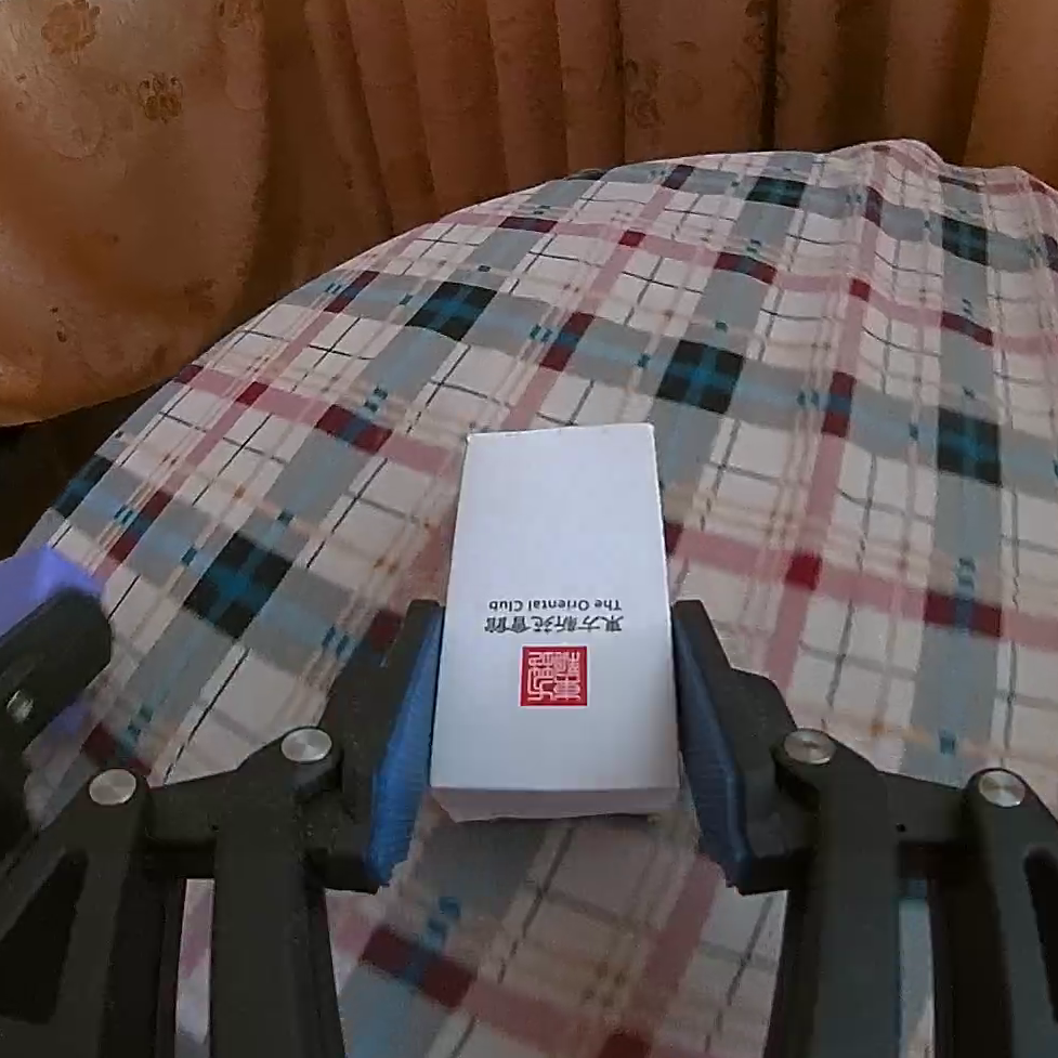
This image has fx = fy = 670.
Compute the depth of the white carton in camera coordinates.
10.4 centimeters

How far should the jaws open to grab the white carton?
3.9 centimeters

